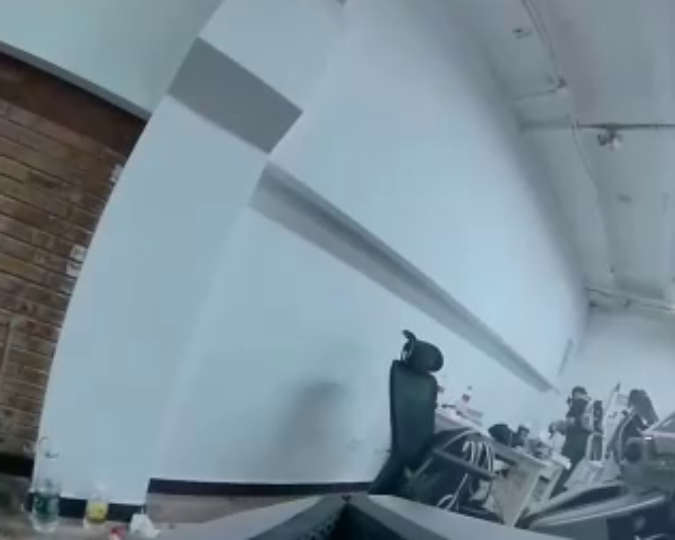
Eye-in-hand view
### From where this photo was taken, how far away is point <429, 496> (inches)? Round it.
38 inches.

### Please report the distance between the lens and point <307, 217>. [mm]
1525 millimeters.

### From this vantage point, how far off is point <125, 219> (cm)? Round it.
91 centimeters.

